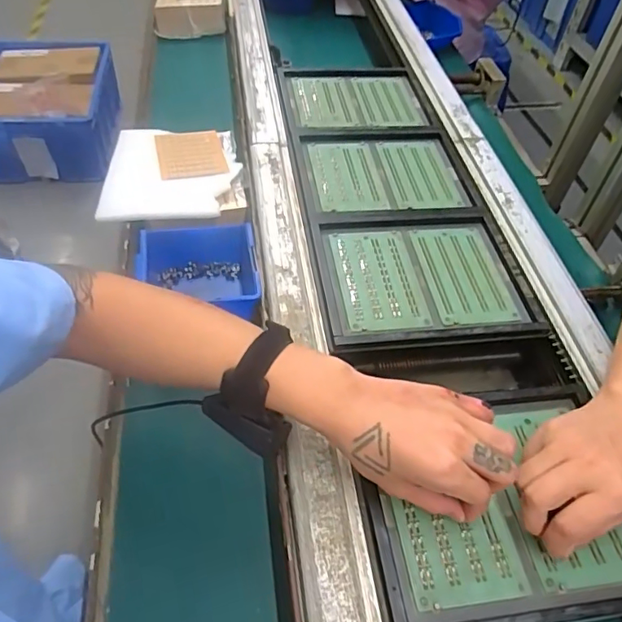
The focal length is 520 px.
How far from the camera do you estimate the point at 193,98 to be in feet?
3.78

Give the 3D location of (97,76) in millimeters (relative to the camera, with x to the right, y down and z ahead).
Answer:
(-699, -766, 1714)

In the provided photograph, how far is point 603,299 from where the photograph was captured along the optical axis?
676 mm

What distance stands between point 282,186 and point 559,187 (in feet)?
1.69

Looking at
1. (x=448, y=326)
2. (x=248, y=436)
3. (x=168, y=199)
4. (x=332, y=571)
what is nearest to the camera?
(x=332, y=571)

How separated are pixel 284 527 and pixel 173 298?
194 millimetres

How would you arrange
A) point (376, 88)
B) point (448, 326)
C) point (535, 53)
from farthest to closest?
point (535, 53), point (376, 88), point (448, 326)

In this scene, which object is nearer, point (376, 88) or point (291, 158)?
point (291, 158)

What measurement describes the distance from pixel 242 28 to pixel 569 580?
2.941 feet

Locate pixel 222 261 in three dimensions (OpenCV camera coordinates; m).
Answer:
(-0.104, -0.058, 0.615)

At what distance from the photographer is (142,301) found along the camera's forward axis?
0.40m

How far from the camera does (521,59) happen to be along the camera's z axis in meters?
2.53

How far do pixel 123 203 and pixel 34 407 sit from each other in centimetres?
89.3

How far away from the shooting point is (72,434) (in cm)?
129.2

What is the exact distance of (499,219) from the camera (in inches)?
24.59

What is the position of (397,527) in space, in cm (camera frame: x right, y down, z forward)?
(6.6, 16.4, 39.7)

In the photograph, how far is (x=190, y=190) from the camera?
65.1 cm

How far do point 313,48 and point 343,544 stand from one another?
1142 millimetres

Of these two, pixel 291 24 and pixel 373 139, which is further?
pixel 291 24

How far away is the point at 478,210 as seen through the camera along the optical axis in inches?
24.89

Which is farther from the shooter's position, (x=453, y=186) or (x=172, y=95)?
(x=172, y=95)

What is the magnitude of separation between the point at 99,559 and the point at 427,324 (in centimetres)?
35.4

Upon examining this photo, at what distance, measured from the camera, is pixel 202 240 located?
1.989 feet
